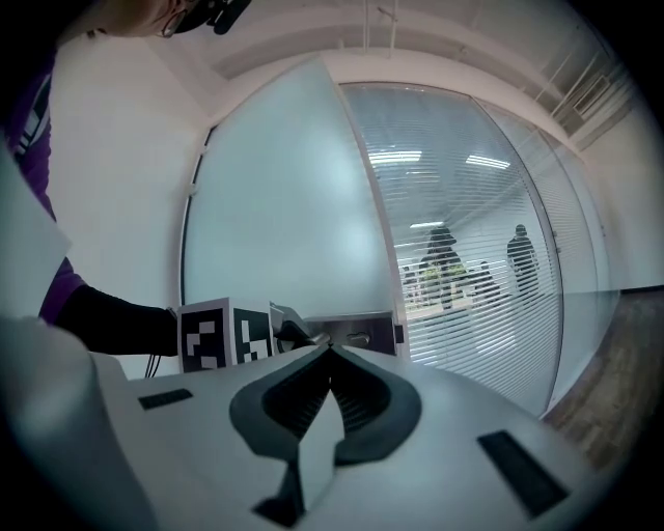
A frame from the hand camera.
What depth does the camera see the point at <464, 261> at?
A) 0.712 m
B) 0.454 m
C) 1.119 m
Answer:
B)
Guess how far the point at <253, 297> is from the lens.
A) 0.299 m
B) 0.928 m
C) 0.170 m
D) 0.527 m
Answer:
D)
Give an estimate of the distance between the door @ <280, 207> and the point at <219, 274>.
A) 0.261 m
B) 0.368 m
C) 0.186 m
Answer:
B)
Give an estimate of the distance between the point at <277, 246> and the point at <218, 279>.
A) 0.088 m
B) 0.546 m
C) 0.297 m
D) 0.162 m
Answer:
C)
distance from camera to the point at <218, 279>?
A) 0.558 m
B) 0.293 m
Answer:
A)
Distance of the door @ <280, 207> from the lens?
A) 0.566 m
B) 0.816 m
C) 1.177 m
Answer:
A)
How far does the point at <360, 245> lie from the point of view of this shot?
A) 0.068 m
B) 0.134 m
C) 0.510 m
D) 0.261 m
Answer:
C)
